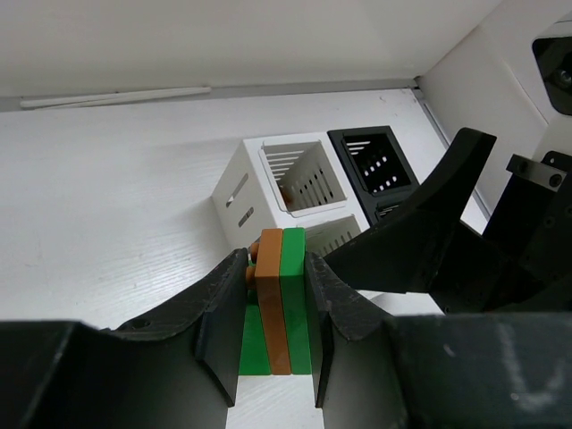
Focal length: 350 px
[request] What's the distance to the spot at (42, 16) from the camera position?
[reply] 13.3 inches
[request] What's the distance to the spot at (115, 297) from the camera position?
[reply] 14.1 inches
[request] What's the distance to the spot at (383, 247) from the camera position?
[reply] 7.6 inches
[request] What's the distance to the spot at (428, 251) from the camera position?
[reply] 7.9 inches
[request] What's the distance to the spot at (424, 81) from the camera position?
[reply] 32.7 inches
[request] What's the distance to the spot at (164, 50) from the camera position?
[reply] 17.3 inches
